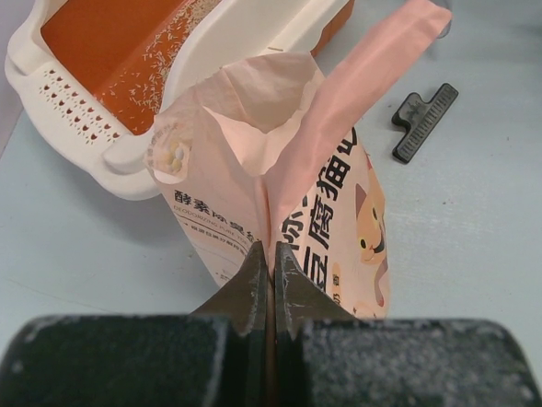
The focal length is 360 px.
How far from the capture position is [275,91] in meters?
0.21

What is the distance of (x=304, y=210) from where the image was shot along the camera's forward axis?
203mm

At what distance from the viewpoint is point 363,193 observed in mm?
256

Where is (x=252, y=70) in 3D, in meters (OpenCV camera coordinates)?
(-0.011, -0.079, 0.214)

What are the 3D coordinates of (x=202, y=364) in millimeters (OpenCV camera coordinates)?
(-6, 14, 32)

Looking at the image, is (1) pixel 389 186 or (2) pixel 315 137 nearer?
(2) pixel 315 137

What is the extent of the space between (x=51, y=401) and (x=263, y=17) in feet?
1.09

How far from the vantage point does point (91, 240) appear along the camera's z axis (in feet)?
1.48

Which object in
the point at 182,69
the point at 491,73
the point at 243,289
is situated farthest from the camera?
the point at 491,73

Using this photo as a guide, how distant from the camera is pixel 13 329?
1.449ft

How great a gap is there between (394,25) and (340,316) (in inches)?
3.56

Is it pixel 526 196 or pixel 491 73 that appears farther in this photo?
pixel 491 73

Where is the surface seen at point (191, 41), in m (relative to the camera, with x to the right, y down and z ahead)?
(-0.063, -0.129, 0.284)

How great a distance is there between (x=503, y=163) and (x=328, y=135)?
0.33m

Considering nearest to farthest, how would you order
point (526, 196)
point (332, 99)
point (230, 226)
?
1. point (332, 99)
2. point (230, 226)
3. point (526, 196)

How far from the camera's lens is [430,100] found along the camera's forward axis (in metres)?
0.39

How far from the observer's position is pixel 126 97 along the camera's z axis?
490 millimetres

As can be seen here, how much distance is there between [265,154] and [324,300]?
0.10 metres

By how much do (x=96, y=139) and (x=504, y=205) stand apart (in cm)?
41.1

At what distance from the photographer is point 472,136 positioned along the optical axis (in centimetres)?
37.9

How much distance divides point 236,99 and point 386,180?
0.756 feet

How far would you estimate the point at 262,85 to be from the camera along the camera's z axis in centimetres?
21.5

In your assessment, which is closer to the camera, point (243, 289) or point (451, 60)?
point (243, 289)
